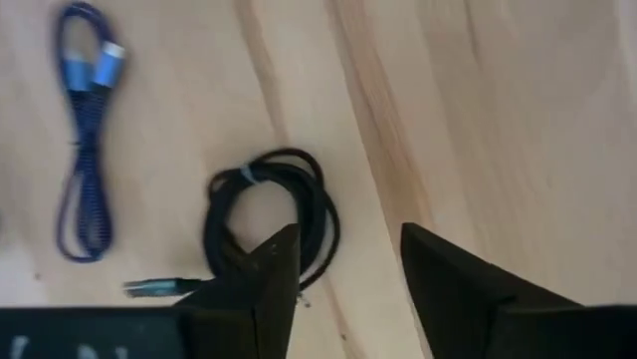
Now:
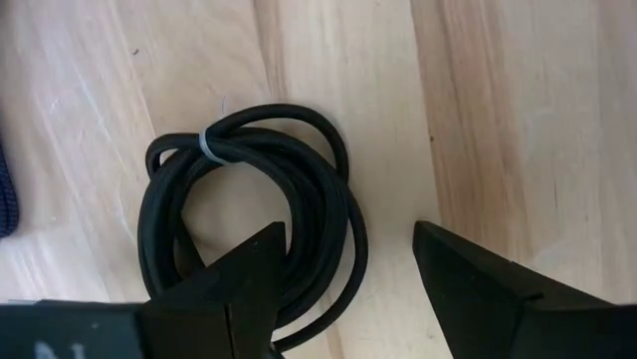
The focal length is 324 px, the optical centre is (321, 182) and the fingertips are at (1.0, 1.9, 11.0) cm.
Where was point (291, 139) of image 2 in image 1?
[291, 166]
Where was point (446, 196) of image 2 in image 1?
[381, 190]
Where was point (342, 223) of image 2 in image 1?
[323, 212]
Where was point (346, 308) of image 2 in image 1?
[330, 263]
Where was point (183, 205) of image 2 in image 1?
[226, 215]
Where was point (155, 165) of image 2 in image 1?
[211, 191]
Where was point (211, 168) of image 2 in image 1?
[245, 187]
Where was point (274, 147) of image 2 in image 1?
[282, 170]
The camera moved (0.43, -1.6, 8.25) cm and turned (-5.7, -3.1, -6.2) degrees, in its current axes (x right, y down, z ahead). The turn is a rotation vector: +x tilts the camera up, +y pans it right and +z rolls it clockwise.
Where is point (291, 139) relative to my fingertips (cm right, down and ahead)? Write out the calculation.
Same point in image 1: (291, 166)
Lens distortion: small
Without the rotation = (291, 166) rotated by (5.7, 3.1, 6.2) degrees = (312, 131)
Disparity in x = 312 - 291 = 21 px
Pixels from centre = 312 - 321 = -9 px
Depth = (focal length * move right - pixels from centre * move ahead) / disparity = (324 * 0.43 - (-9) * 8.25) / 21 = (139.32 - (-74.25)) / 21 = 213.57 / 21 = 10.2 cm
Right of the camera = (x - centre x) * depth / focal length = (291 - 321) * 10.2 / 324 = -0.9 cm
Down from the camera = (y - centre y) * depth / focal length = (139 - 182) * 10.2 / 324 = -1.4 cm
Offset = (right, down, depth) - fingertips = (-0.9, -1.4, 10.2) - (1.0, 1.9, 11.0) = (-1.9, -3.3, -0.8) cm
Between the fingers? no
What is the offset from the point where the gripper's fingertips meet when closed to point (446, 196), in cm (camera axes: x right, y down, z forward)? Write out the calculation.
Same point in image 1: (381, 190)
Lens distortion: small
Without the rotation = (381, 190) rotated by (5.7, 3.1, 6.2) degrees = (400, 165)
Disparity in x = 400 - 446 = -46 px
Pixels from centre = 400 - 321 = 79 px
Depth = (focal length * move right - pixels from centre * move ahead) / disparity = (324 * 0.43 - 79 * 8.25) / (-46) = (139.32 - 651.75) / (-46) = -512.43 / (-46) = 11.1 cm
Right of the camera = (x - centre x) * depth / focal length = (446 - 321) * 11.1 / 324 = 4.3 cm
Down from the camera = (y - centre y) * depth / focal length = (196 - 182) * 11.1 / 324 = 0.5 cm
Offset = (right, down, depth) - fingertips = (4.3, 0.5, 11.1) - (1.0, 1.9, 11.0) = (3.3, -1.4, 0.1) cm
Between the fingers? maybe
